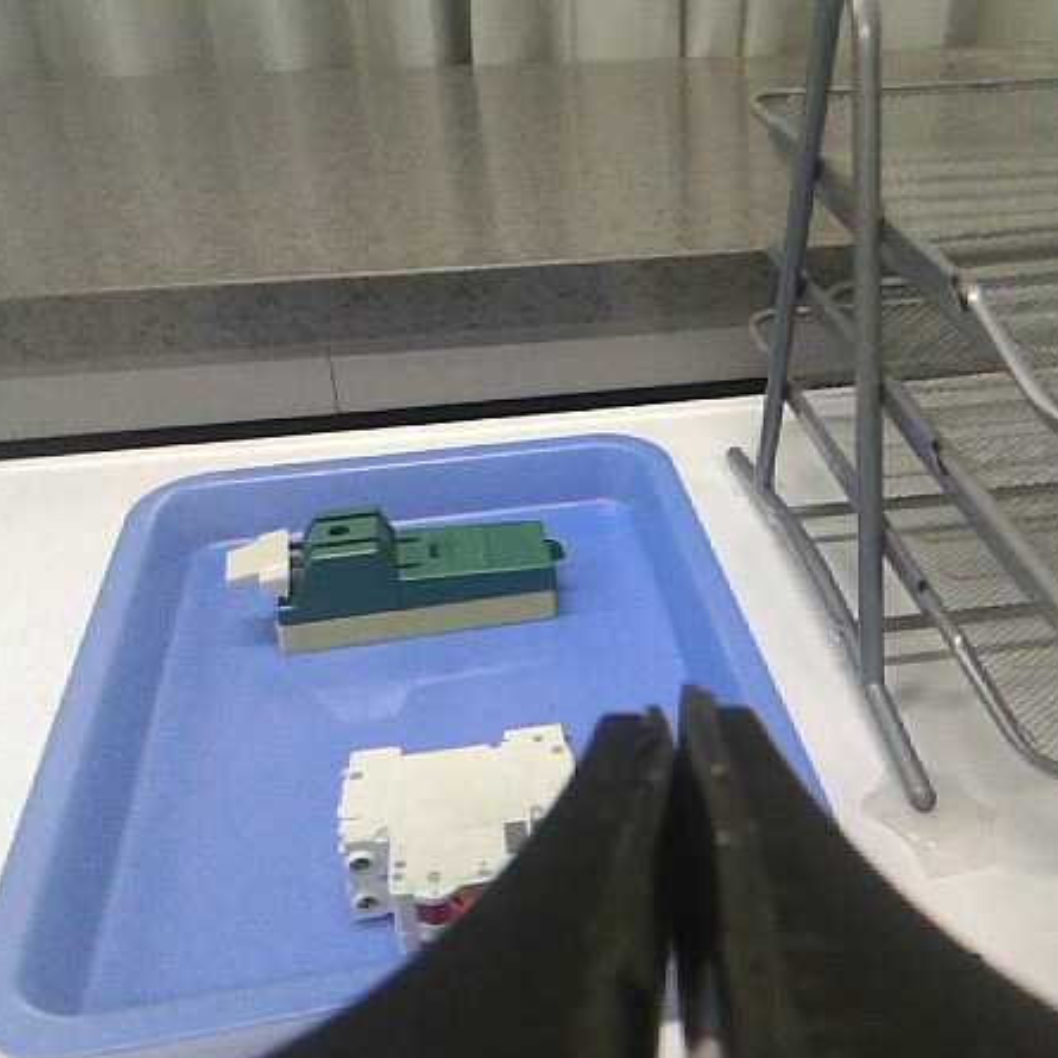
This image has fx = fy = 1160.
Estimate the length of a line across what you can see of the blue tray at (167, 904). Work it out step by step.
True size ~ 29.0 cm
Edge pixels: (10, 853), (706, 546)
Apparent size = sqrt((706 - 10)**2 + (853 - 546)**2) = 761 px
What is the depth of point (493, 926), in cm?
7.6
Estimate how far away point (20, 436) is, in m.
0.673
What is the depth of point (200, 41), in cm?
110.7
